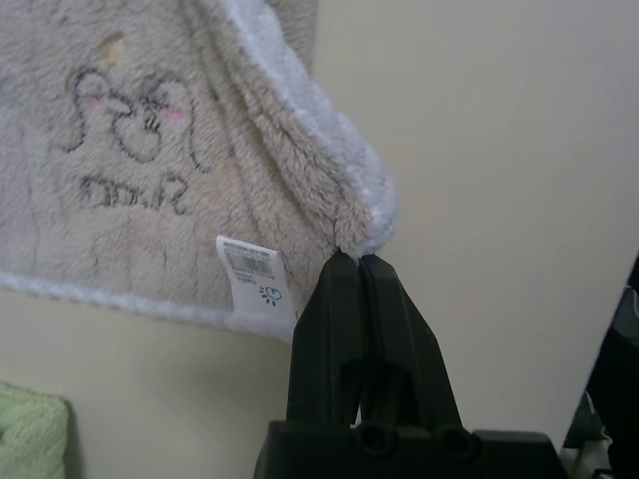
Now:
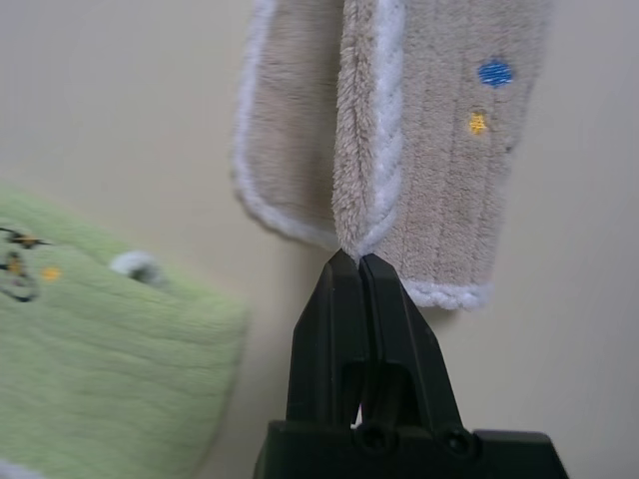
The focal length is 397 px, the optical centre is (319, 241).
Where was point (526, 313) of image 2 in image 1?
hidden
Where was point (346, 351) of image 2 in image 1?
on the gripper
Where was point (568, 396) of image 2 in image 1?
hidden
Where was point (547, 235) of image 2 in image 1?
hidden
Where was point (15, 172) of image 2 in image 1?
out of view
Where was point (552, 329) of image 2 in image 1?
hidden
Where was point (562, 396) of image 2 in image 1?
hidden
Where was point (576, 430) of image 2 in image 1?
hidden
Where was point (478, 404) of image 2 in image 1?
hidden
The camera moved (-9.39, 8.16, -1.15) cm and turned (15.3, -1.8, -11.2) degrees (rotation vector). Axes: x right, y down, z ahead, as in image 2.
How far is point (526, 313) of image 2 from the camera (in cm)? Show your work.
In image 1: hidden, so can't triangulate
Depth ≈ 17.5 cm
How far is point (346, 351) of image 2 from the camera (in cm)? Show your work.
In image 1: it moves with the camera, so can't triangulate
Depth ≈ 8.1 cm
